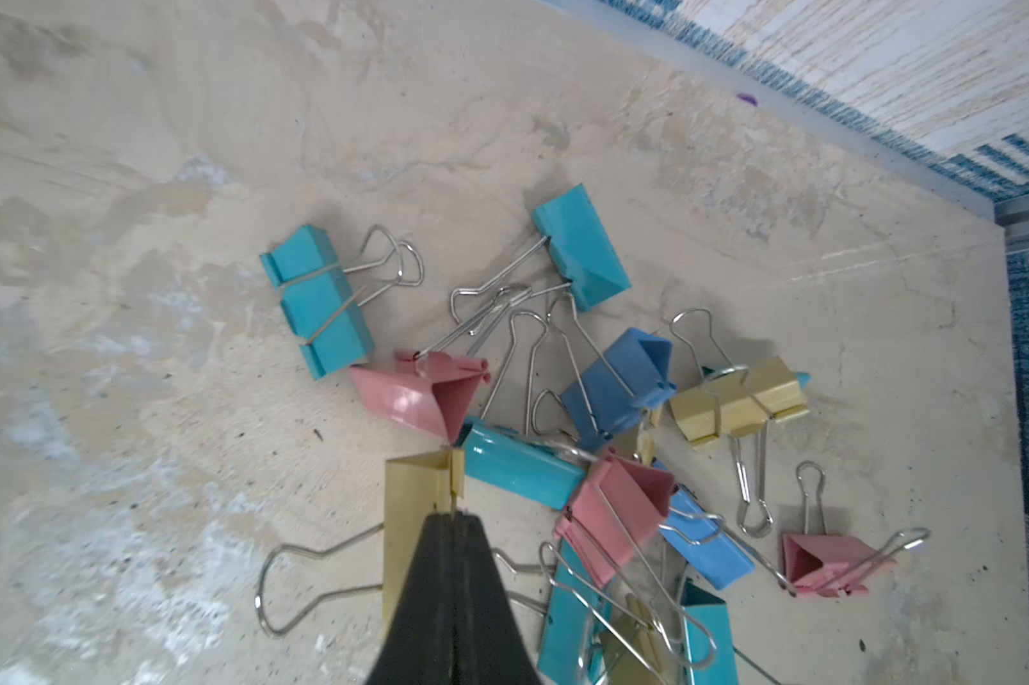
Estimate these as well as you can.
The actual length of the pink clip at 636,486 is close to 4.6 cm.
The pink clip at 636,486 sits 15.2 cm from the camera.
